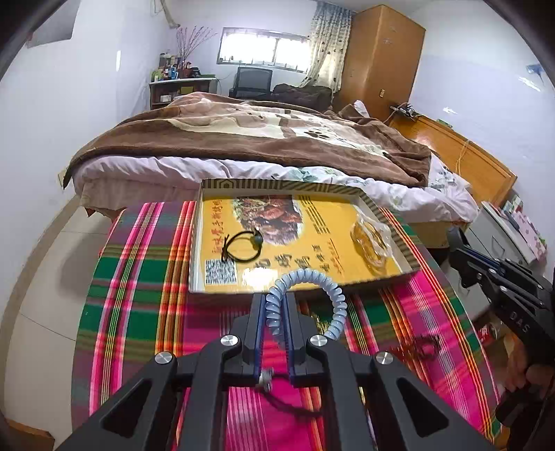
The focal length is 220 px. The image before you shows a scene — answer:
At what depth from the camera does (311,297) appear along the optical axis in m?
0.239

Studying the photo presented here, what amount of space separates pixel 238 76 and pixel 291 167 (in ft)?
7.376

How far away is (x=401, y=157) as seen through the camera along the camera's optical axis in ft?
3.699

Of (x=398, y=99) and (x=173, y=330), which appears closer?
(x=173, y=330)

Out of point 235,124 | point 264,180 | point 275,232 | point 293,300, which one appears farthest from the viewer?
point 235,124

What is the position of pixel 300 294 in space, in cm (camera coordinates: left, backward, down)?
(-2.5, -22.8, 7.6)

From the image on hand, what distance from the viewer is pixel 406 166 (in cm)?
101.6

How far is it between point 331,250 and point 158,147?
59.1cm

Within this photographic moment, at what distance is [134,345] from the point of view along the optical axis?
6.22 inches

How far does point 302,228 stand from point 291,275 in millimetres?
218

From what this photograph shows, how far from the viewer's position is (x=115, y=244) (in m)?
0.251

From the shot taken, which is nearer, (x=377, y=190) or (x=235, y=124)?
(x=377, y=190)

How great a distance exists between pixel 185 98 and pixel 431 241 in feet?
6.084

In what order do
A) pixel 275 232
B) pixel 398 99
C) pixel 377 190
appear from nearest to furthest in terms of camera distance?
pixel 275 232 → pixel 377 190 → pixel 398 99

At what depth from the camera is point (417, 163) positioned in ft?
3.382

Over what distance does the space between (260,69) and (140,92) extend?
4.612 feet

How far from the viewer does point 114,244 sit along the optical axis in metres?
0.250

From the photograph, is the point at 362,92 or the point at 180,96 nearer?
the point at 362,92

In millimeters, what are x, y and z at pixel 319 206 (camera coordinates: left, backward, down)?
(-81, -406, -36)

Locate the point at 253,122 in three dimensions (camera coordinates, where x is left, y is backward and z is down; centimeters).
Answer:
(11.8, -98.8, -52.3)

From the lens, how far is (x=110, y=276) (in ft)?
0.692

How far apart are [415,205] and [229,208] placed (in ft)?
2.395

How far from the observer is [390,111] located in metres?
1.787
